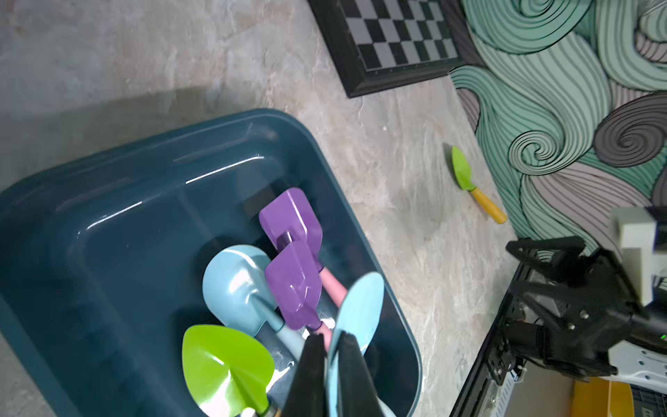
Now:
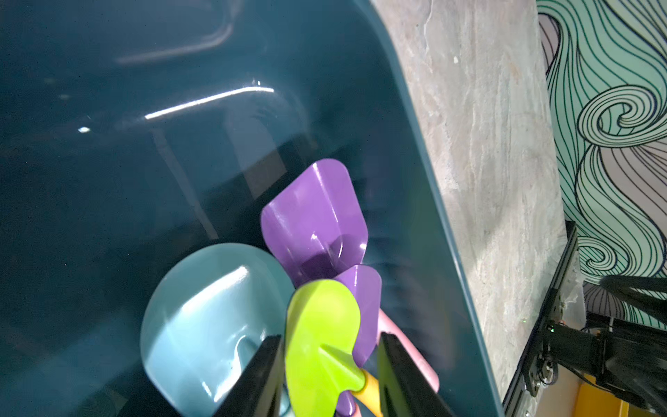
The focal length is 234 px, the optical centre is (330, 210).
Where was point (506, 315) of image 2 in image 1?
[457, 307]
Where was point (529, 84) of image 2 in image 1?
[455, 135]
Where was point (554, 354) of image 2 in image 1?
[512, 346]
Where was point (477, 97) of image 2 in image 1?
[405, 148]
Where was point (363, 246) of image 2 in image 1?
[319, 235]
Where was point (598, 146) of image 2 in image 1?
[528, 175]
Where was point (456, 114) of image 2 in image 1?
[388, 160]
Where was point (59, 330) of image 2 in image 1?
[170, 266]
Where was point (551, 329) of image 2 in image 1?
[507, 324]
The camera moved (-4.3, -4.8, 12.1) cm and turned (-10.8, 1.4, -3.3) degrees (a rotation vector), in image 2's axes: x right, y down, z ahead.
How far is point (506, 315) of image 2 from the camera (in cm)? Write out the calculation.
In image 1: (457, 307)
Lens distortion: small
With the camera's turn undone = (457, 307) rotated by (10.8, -1.4, 3.3) degrees = (438, 264)
Disparity in x = 438 - 506 = -68 px
Pixels from centre = 438 - 330 = 108 px
Depth = (focal length × move right - pixels from centre × move ahead) / disparity = (234 × (-4.3) - 108 × 12.1) / (-68) = (-1006.2 - 1306.8) / (-68) = -2313 / (-68) = 34.0 cm
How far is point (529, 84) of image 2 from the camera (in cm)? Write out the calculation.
In image 1: (455, 135)
Lens distortion: small, but non-square pixels can throw off triangulation
Depth by eye ≈ 38.8 cm
